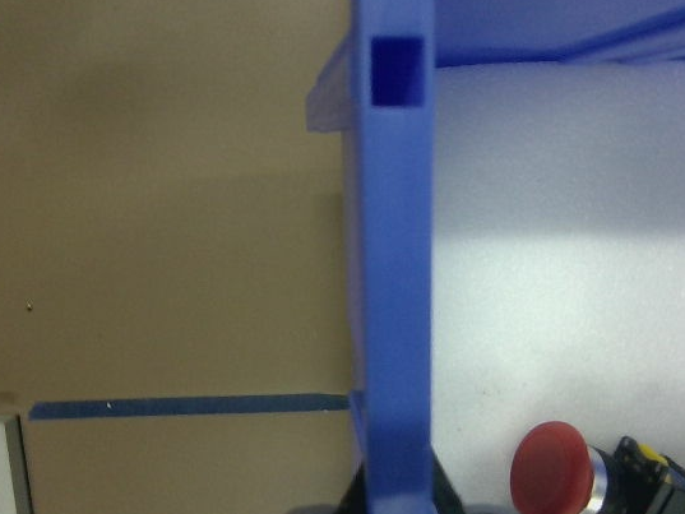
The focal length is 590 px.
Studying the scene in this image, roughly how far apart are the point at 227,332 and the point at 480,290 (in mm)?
142

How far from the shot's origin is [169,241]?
0.997ft

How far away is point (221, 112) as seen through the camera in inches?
11.67

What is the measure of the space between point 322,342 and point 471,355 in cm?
9.9

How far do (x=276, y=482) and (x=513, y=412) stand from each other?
14.6 cm

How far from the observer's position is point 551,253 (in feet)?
0.759

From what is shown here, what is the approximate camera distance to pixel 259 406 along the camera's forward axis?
31.7cm

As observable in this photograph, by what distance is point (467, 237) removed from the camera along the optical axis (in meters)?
0.228

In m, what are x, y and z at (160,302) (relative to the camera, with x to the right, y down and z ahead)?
(-0.095, 0.024, 0.309)

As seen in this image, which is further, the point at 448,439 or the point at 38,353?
the point at 38,353

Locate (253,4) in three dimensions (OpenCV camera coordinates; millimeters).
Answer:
(-43, -123, 290)

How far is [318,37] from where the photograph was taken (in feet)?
0.962

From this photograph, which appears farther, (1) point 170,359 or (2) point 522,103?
(1) point 170,359

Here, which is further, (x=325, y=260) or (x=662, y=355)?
(x=325, y=260)

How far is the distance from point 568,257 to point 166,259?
0.194 metres

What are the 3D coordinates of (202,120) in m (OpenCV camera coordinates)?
(-0.070, -0.068, 0.297)

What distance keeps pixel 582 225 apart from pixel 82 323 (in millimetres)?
247

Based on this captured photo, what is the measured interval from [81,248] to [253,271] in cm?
8.8

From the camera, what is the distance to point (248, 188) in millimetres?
301

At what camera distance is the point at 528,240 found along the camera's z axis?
9.04 inches

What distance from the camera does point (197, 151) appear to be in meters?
0.299
